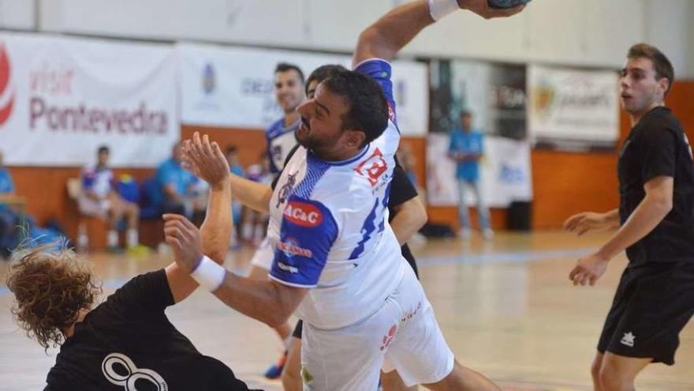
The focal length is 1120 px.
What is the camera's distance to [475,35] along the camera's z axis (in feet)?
75.4

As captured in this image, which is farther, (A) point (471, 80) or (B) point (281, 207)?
(A) point (471, 80)

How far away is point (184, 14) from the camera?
18.7 meters

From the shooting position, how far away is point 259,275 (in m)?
6.93

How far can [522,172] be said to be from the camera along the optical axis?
23766 mm

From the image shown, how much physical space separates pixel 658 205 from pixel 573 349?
370 cm

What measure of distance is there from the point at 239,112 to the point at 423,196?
4388 millimetres

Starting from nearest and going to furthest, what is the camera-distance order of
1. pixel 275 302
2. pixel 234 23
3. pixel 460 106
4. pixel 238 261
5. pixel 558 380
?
pixel 275 302
pixel 558 380
pixel 238 261
pixel 234 23
pixel 460 106

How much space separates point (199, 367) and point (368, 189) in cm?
86

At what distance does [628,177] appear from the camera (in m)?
5.43

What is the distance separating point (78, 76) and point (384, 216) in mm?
13825

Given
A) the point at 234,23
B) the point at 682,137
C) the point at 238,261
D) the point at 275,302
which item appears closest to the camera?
the point at 275,302

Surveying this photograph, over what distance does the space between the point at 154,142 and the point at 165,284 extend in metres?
14.4

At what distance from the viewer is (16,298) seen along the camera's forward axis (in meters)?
3.87

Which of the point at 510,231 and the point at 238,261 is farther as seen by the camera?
the point at 510,231

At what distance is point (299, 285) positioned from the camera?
3729mm

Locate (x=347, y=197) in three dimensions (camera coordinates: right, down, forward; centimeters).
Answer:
(0, 1, 385)

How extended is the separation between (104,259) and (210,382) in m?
12.2

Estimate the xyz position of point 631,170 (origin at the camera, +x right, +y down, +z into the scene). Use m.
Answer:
(1.37, -0.12, 5.39)

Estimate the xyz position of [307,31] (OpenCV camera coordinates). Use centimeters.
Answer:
(-72, -295, 2022)

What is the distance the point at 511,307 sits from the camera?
11.2 metres

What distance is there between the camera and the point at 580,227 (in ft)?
19.4

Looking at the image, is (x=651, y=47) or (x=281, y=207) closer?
(x=281, y=207)
